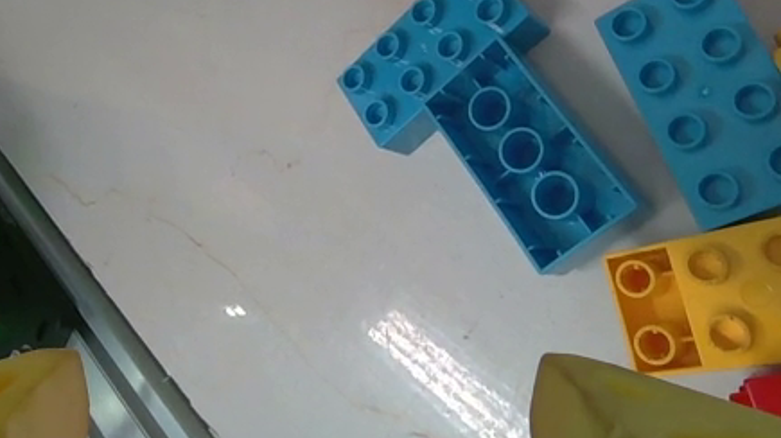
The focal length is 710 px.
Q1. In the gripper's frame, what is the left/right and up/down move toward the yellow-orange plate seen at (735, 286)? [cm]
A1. The in-plane displacement from the gripper axis to the yellow-orange plate seen at (735, 286) amounts to 10.0 centimeters to the right and 3.3 centimeters down.

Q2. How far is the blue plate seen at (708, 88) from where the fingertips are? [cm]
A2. Right now, the blue plate seen at (708, 88) is 13.5 centimeters from the gripper tips.

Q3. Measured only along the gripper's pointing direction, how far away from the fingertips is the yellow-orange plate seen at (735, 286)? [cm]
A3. The fingertips would come level with the yellow-orange plate seen at (735, 286) after a forward move of 6.2 centimeters.

